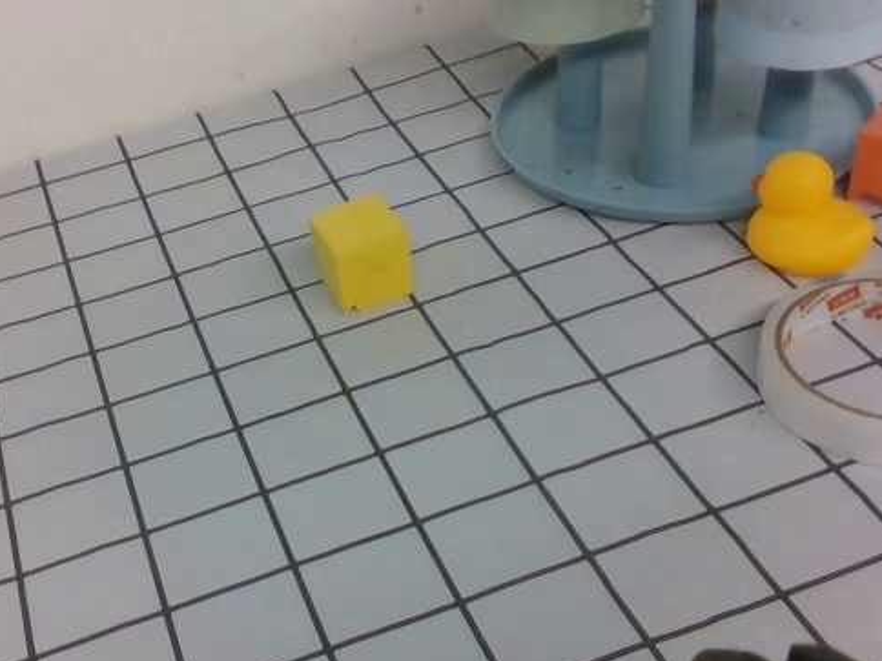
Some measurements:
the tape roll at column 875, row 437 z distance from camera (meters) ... 0.389
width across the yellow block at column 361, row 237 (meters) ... 0.043
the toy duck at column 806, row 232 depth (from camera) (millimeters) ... 466
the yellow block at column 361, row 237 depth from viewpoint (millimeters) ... 477
